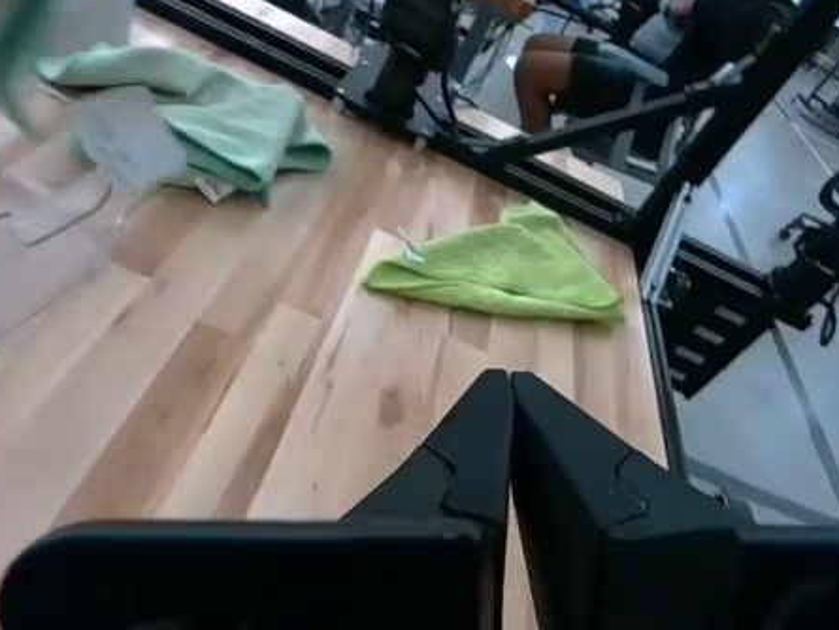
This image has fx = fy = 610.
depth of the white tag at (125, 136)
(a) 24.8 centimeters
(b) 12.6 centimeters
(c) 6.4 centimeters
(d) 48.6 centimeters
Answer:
(d)
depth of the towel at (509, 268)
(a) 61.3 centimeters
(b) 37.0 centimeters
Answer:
(a)
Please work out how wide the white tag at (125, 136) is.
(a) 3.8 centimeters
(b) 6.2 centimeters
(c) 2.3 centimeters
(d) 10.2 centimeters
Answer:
(b)
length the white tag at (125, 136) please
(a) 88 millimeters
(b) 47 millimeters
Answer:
(a)
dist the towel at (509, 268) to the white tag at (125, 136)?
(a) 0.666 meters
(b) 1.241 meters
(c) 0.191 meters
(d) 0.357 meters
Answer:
(d)
